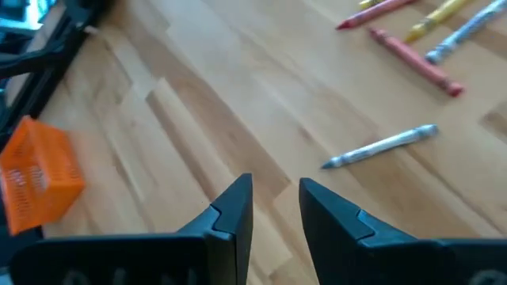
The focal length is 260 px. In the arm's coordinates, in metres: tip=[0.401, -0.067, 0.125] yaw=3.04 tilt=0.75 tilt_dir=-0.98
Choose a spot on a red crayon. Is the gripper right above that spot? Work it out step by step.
Red crayon: at (428, 70)
Spot straight below the gripper: (347, 190)
Error right in the picture ≈ 0.068 m
Error up in the picture ≈ 0.090 m
Picture right, in the arm's axes = (cos(yaw), sin(yaw)) = (cos(3.04), sin(3.04)) = (-0.995, 0.101)
Picture up, in the arm's axes = (-sin(yaw), cos(yaw)) = (-0.101, -0.995)
Move = error right × picture right + error up × picture up = 0.068 × (-0.995, 0.101) + 0.090 × (-0.101, -0.995) = (-0.077, -0.083) m
Target = tip + move = (0.401, -0.067) + (-0.077, -0.083) = (0.324, -0.150) m
Distance to move = √((-0.077)² + (-0.083)²) = 0.113 m
Lined up (within 0.02 m)? 0.113 ≥ 0.02, so no
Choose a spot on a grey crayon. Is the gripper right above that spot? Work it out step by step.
Grey crayon: at (426, 131)
Spot straight below the gripper: (347, 190)
Error right in the picture ≈ 0.061 m
Error up in the picture ≈ 0.043 m
Picture right, in the arm's axes = (cos(yaw), sin(yaw)) = (cos(3.04), sin(3.04)) = (-0.995, 0.101)
Picture up, in the arm's axes = (-sin(yaw), cos(yaw)) = (-0.101, -0.995)
Move = error right × picture right + error up × picture up = 0.061 × (-0.995, 0.101) + 0.043 × (-0.101, -0.995) = (-0.065, -0.037) m
Target = tip + move = (0.401, -0.067) + (-0.065, -0.037) = (0.336, -0.104) m
Distance to move = √((-0.065)² + (-0.037)²) = 0.075 m
Lined up (within 0.02 m)? 0.075 ≥ 0.02, so no
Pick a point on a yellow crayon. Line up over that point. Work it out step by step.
Yellow crayon: at (421, 26)
Spot straight below the gripper: (347, 190)
Error right in the picture ≈ 0.067 m
Error up in the picture ≈ 0.128 m
Picture right, in the arm's axes = (cos(yaw), sin(yaw)) = (cos(3.04), sin(3.04)) = (-0.995, 0.101)
Picture up, in the arm's axes = (-sin(yaw), cos(yaw)) = (-0.101, -0.995)
Move = error right × picture right + error up × picture up = 0.067 × (-0.995, 0.101) + 0.128 × (-0.101, -0.995) = (-0.080, -0.121) m
Target = tip + move = (0.401, -0.067) + (-0.080, -0.121) = (0.321, -0.188) m
Distance to move = √((-0.080)² + (-0.121)²) = 0.145 m
Already lined up (within 0.02 m)? 0.145 ≥ 0.02, so no
